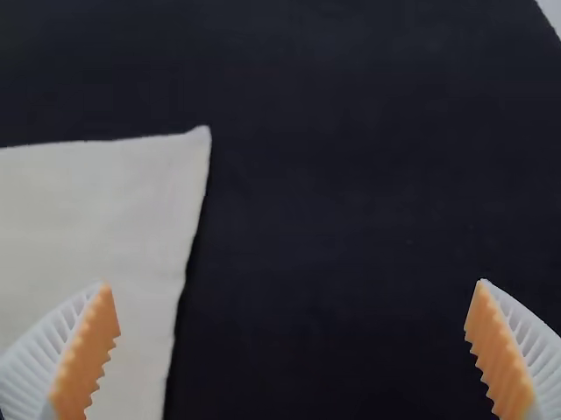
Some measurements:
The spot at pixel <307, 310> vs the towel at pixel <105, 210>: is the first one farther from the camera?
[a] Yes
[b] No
[b]
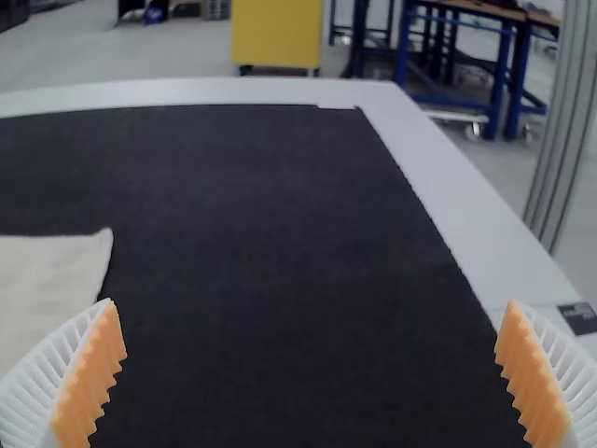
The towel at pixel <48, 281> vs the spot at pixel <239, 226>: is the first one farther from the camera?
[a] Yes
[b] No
[b]
